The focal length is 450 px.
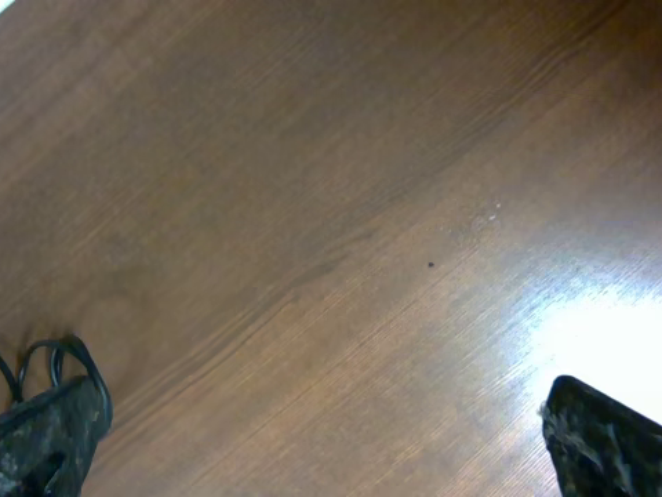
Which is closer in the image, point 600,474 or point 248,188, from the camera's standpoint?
point 600,474

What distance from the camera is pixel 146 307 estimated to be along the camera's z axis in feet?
1.415

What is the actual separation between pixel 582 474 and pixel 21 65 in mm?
562

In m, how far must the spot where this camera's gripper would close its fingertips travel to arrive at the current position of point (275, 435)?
0.363

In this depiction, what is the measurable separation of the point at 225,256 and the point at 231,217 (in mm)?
38

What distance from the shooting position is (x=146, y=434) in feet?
1.393

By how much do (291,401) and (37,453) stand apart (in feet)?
1.209

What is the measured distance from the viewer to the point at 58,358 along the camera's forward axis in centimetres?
42.9

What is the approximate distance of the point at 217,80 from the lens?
443mm

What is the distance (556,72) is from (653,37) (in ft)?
0.334

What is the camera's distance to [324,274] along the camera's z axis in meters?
0.432

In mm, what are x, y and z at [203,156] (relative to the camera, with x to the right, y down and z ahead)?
(-126, -91, 439)

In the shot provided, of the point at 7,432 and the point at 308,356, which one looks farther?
the point at 308,356

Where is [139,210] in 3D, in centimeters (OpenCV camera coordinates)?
(-18.9, -3.7, 43.7)

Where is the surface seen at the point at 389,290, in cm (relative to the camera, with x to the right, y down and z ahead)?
(5.6, 4.0, 43.1)

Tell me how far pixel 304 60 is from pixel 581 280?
1.131 feet

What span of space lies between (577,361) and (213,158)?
0.401m

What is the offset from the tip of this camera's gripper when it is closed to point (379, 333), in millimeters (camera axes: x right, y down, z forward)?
(49, 46, 334)

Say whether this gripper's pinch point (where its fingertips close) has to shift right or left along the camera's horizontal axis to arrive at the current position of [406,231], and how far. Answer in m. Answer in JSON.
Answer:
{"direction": "right", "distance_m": 0.075}

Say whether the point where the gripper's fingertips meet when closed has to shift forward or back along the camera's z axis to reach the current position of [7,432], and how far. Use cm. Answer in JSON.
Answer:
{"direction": "back", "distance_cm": 2.7}

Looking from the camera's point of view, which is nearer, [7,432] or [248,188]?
[7,432]

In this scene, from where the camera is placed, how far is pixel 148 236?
435 millimetres

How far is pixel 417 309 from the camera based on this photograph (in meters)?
0.430

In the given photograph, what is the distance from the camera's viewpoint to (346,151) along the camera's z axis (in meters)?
0.439

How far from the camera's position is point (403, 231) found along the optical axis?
1.424ft
